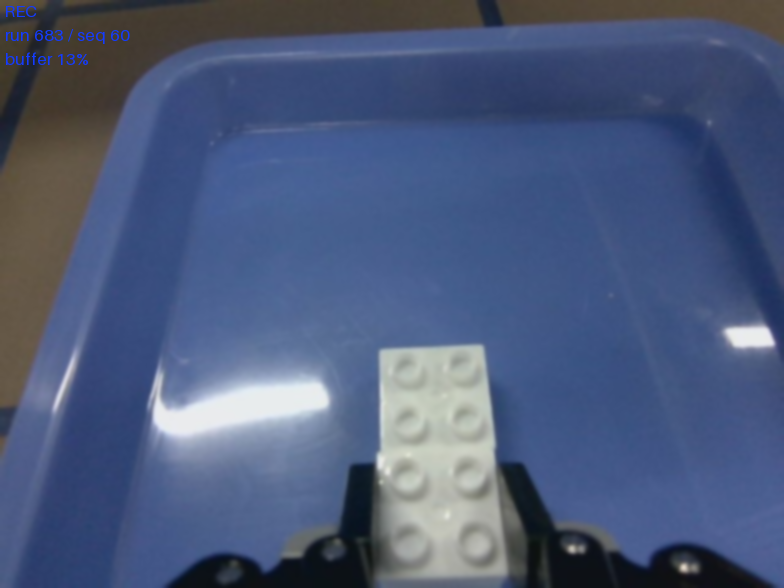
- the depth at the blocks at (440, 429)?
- 0.160 metres, roughly.
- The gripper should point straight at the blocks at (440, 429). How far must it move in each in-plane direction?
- 0.001 metres to the right and 0.020 metres up, then it's aligned.
